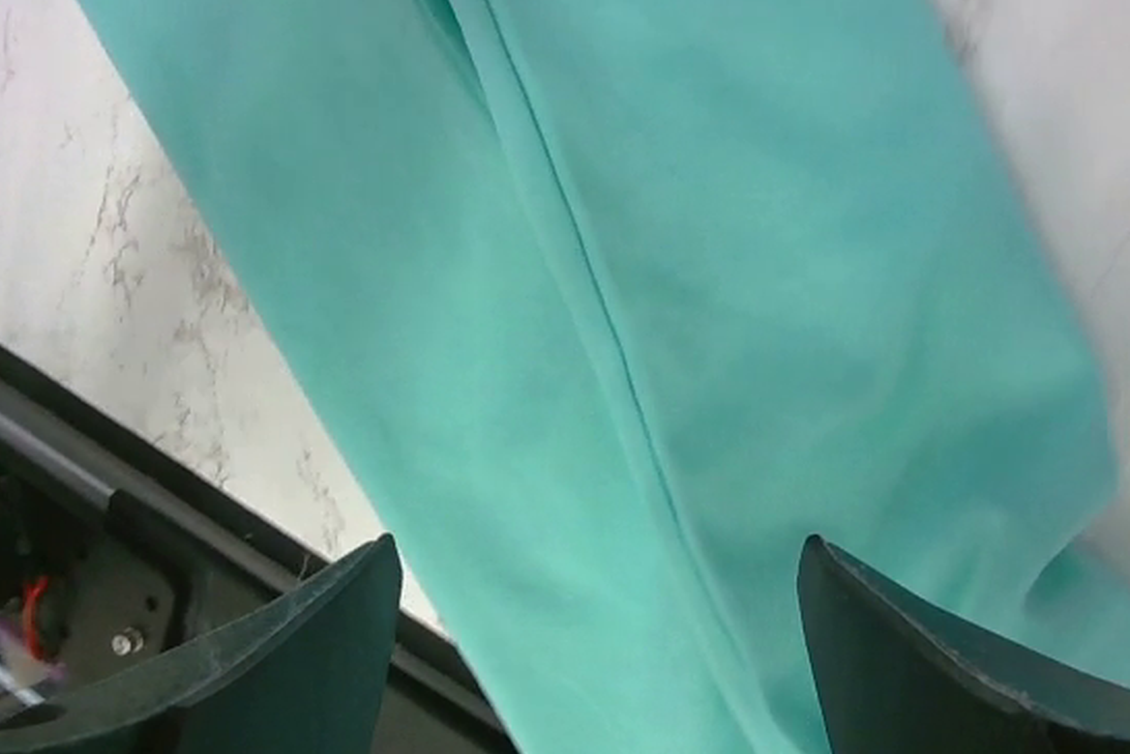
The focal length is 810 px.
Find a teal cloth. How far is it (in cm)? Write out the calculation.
Location: (636, 255)
Edges: (372, 498), (987, 140)
Size in the image = √((987 − 372)² + (498 − 140)²) = 712 px
Actual size ≈ 21.6 cm
Distance from the camera = focal length × actual size ÷ size in the image = 810 × 21.6 ÷ 712 = 24.6 cm
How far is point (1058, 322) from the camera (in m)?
0.199
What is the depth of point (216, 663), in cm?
9.1
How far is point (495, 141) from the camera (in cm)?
24.4
